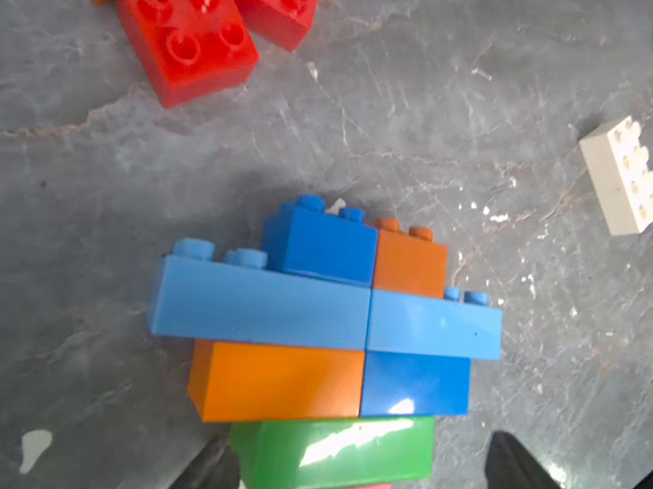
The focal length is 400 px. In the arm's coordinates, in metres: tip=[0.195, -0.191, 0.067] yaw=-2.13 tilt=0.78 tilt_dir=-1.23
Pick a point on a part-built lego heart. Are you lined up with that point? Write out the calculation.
Part-built lego heart: pixel (325, 336)
Where the gripper would land, going straight down: (308, 411)
Error right in the image ≈ 0.005 m
Error up in the image ≈ 0.021 m
Image right, in the arm's axes = (cos(yaw), sin(yaw)) = (cos(-2.13), sin(-2.13)) = (-0.531, -0.848)
Image up, in the arm's axes = (-sin(yaw), cos(yaw)) = (0.848, -0.531)
Move = error right × image right + error up × image up = 0.005 × (-0.531, -0.848) + 0.021 × (0.848, -0.531) = (0.015, -0.015) m
Goal = tip + move = (0.195, -0.191) + (0.015, -0.015) = (0.210, -0.206) m
Distance to move = √(0.015² + (-0.015)²) = 0.021 m
Lined up (within 0.02 m)? 0.021 ≥ 0.02, so no
